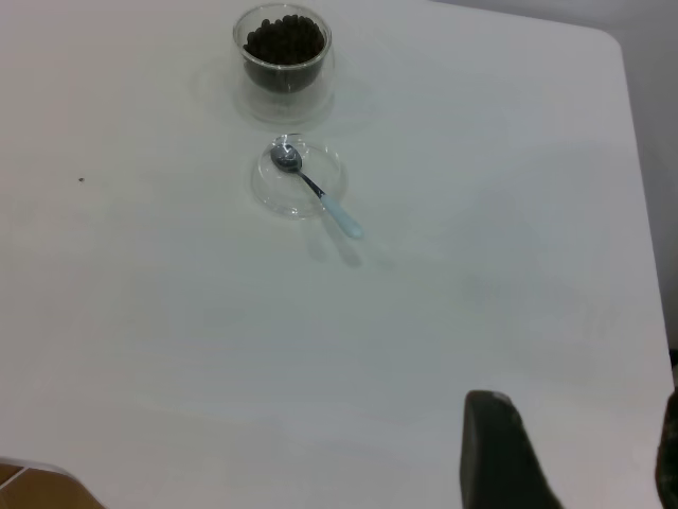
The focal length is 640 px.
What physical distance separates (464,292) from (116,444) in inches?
11.36

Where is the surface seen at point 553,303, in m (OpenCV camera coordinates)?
(0.180, 0.035, 0.532)

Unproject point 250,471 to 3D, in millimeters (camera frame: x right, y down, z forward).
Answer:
(-57, 144, 442)

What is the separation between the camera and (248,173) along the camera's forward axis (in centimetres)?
57.5

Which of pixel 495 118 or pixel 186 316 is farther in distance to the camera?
pixel 495 118

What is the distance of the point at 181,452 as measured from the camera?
1.458 ft

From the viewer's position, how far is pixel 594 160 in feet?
2.032

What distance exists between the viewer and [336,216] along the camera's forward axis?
55.5 cm

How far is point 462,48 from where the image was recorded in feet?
2.251

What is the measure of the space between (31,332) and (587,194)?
0.484 meters

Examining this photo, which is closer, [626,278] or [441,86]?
[626,278]

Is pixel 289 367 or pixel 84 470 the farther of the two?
pixel 289 367

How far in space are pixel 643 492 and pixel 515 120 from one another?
35.4 cm

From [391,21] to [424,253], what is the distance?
294mm

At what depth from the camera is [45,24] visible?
0.647 m

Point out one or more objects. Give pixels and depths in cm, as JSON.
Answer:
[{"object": "spoon", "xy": [318, 193], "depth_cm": 56.7}]

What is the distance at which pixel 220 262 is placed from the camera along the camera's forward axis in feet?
1.723

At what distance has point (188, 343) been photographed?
48.6 cm
